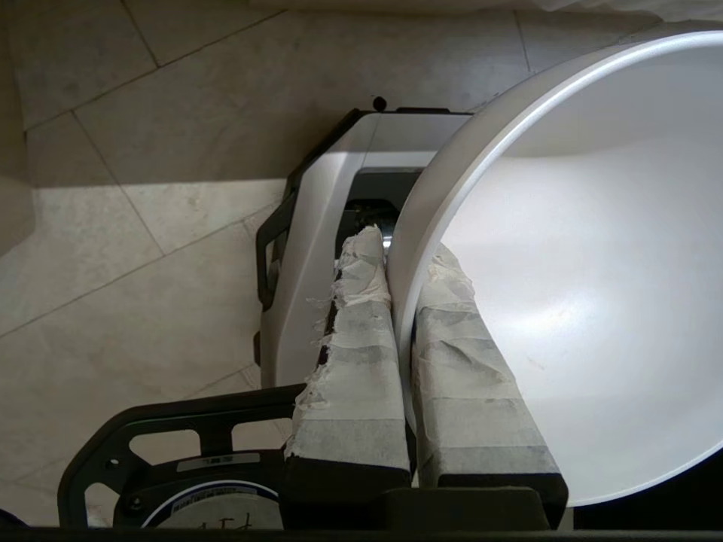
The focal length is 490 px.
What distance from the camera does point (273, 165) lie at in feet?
3.40

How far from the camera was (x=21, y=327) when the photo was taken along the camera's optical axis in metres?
1.03

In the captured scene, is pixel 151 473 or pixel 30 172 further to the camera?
pixel 30 172

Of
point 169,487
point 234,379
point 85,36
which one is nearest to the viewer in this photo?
point 169,487

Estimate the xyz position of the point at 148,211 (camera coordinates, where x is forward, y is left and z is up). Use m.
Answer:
(1.012, 0.443, 0.124)

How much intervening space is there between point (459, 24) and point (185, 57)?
554mm

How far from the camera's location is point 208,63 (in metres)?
0.94

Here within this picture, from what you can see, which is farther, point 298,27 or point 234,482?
point 298,27

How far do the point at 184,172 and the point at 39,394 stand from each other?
616 millimetres

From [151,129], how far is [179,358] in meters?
0.52

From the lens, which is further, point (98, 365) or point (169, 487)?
point (98, 365)

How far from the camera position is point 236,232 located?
1067 millimetres

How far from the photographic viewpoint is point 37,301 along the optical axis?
1.02 m

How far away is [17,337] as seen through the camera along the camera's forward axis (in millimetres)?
1039

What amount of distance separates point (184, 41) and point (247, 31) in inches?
4.72

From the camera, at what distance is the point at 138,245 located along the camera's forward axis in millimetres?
1031

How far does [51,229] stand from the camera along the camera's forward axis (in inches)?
38.60

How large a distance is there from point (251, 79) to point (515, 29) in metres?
0.57

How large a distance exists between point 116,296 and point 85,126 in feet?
1.17

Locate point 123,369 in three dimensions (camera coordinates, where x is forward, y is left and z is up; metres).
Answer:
(1.115, 0.550, -0.227)

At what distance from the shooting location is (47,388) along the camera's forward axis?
3.586 ft

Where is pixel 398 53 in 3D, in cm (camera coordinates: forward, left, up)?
(101.2, -7.5, 44.7)

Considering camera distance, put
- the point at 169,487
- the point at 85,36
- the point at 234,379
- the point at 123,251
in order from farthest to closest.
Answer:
the point at 234,379
the point at 123,251
the point at 85,36
the point at 169,487
